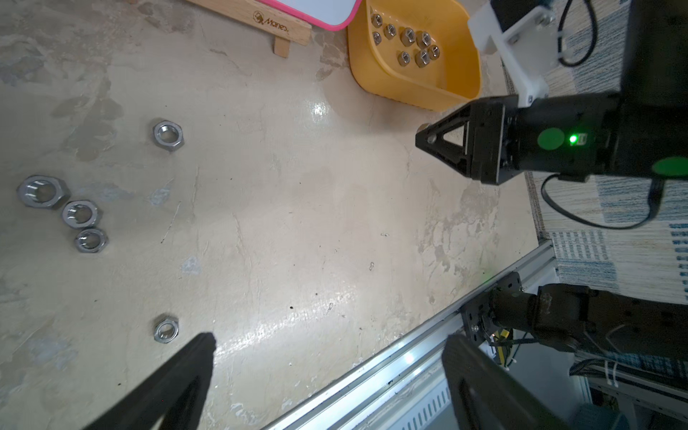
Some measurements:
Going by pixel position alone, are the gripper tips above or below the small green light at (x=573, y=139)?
below

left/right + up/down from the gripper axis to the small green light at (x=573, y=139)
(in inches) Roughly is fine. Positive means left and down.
(-7, -2)

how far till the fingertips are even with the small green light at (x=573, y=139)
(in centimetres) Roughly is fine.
11

